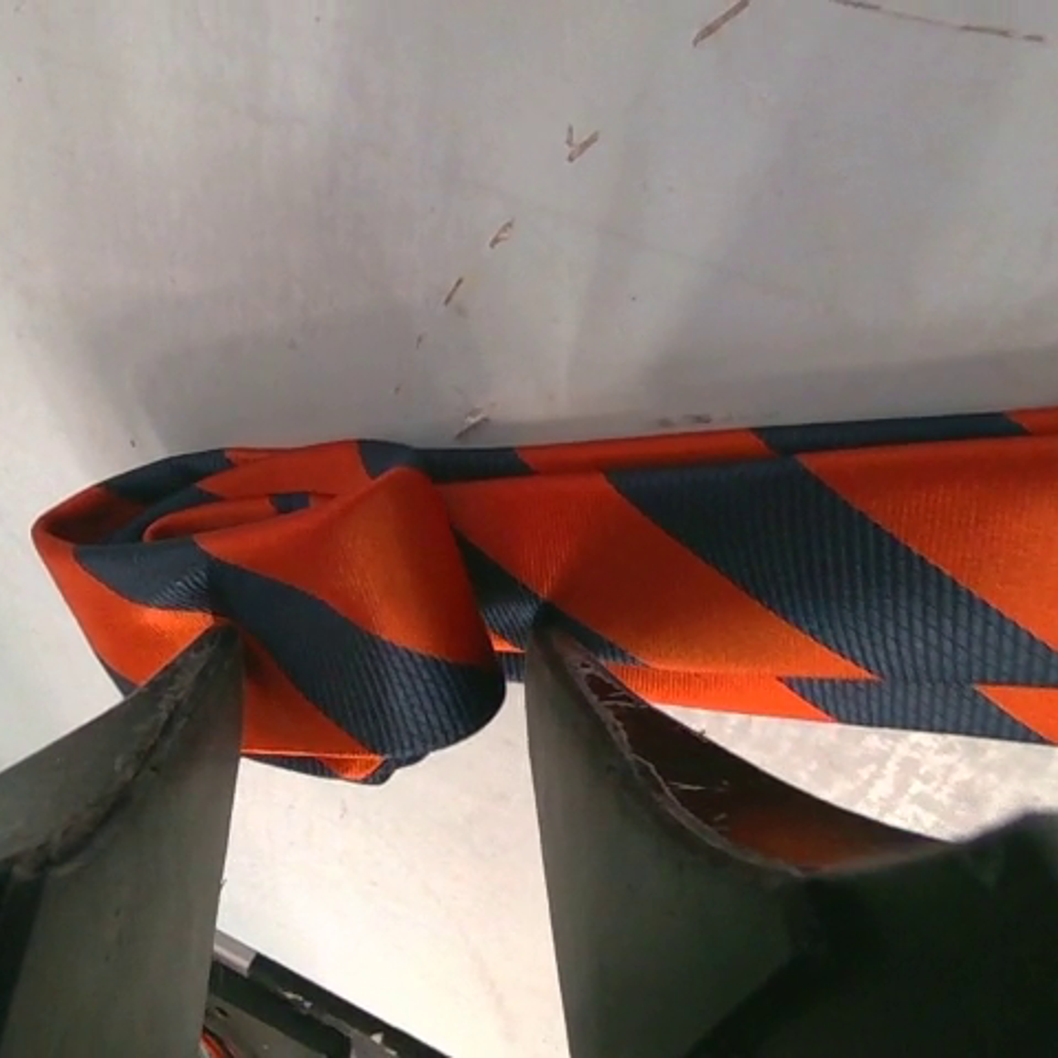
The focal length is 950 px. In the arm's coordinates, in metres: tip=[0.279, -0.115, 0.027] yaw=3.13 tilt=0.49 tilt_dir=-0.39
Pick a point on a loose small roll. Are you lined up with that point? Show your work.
Loose small roll: at (344, 574)
Where the gripper would land: (387, 643)
Error right in the picture ≈ -0.001 m
Error up in the picture ≈ 0.022 m
Picture right, in the arm's axes = (cos(yaw), sin(yaw)) = (cos(3.13), sin(3.13)) = (-1.000, 0.012)
Picture up, in the arm's axes = (-sin(yaw), cos(yaw)) = (-0.012, -1.000)
Move = error right * picture right + error up * picture up = -0.001 * (-1.000, 0.012) + 0.022 * (-0.012, -1.000) = (0.001, -0.022) m
Goal = tip + move = (0.279, -0.115) + (0.001, -0.022) = (0.280, -0.137) m
Length of the move = sqrt(0.001^2 + (-0.022)^2) = 0.022 m
Lined up (within 0.02 m)? 0.022 >= 0.02, so no
